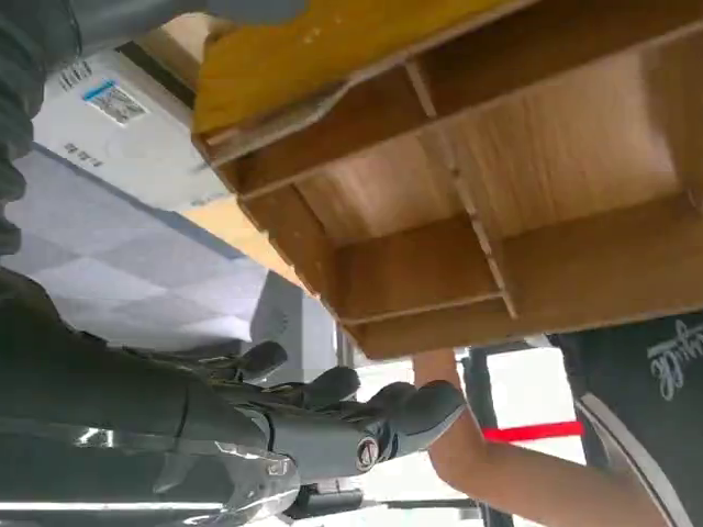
the surface at <59, 237> distance from viewpoint: 189.5 cm
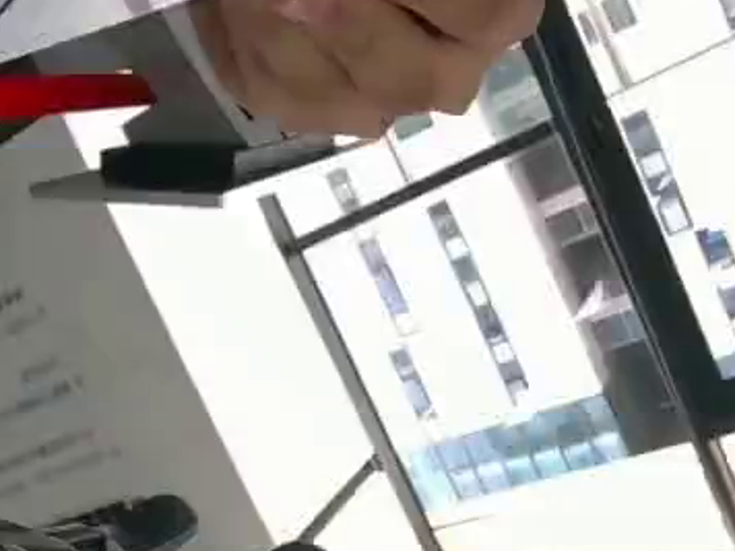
the surface at <700, 395> distance from viewpoint: 320.8 cm
